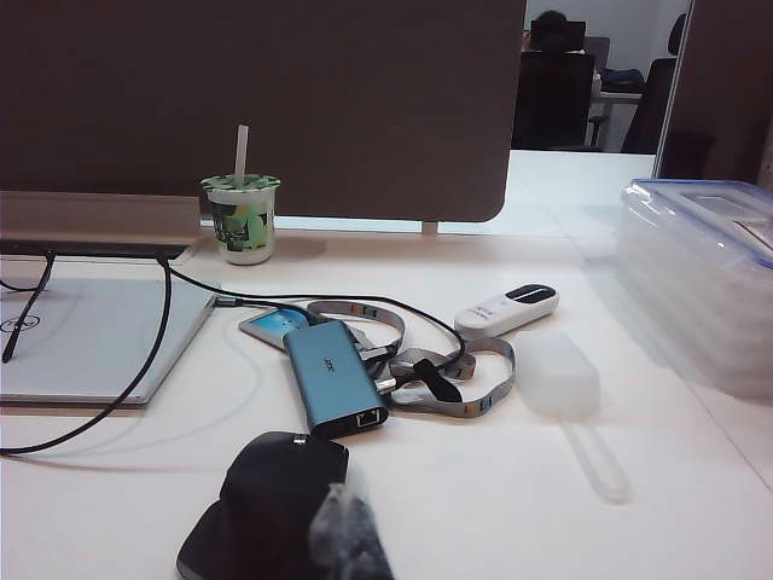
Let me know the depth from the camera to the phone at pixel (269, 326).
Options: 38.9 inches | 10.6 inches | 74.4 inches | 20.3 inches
20.3 inches
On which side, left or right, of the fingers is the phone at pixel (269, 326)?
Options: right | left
left
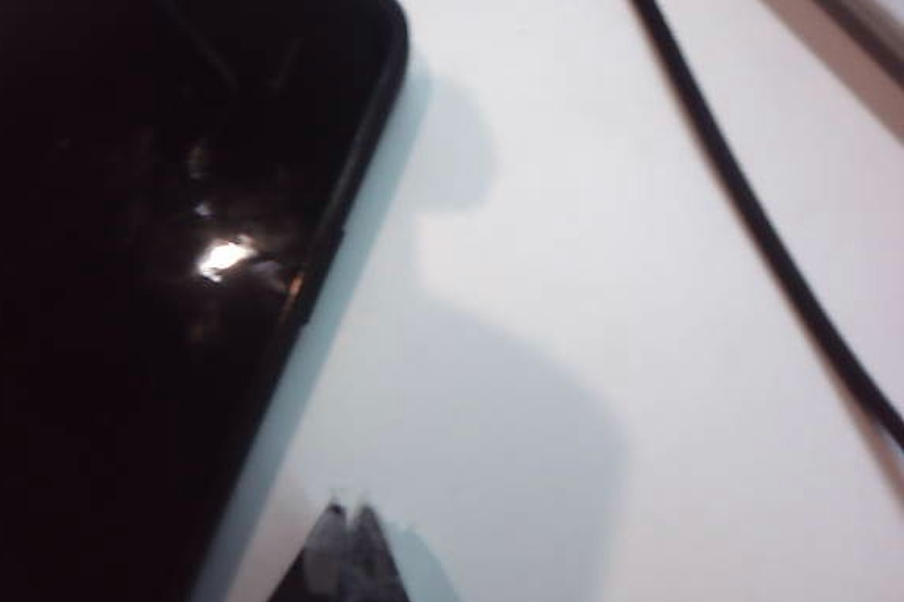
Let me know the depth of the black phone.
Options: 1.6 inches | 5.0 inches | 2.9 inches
5.0 inches
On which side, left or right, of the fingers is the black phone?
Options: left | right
left
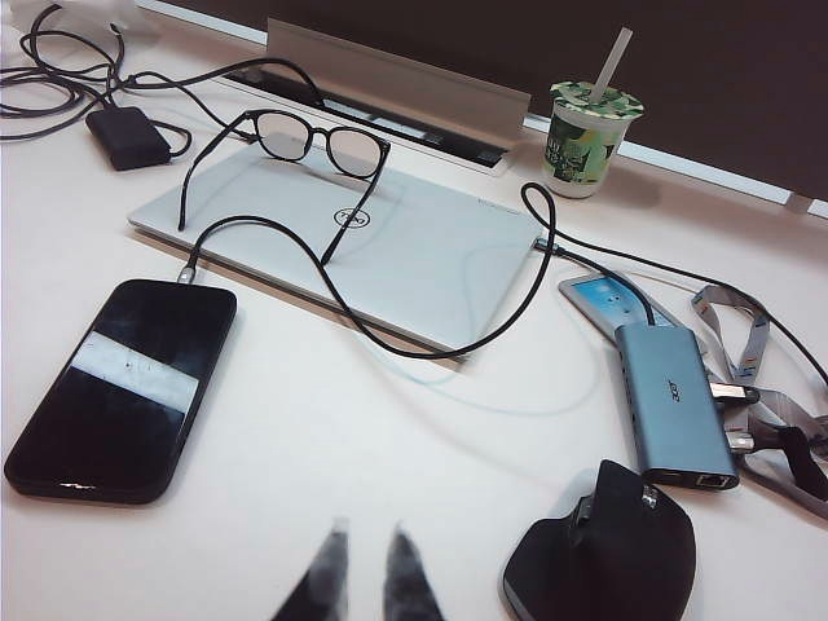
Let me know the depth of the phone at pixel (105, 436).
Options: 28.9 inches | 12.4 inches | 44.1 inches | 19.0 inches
12.4 inches
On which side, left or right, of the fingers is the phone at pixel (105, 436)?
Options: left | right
left
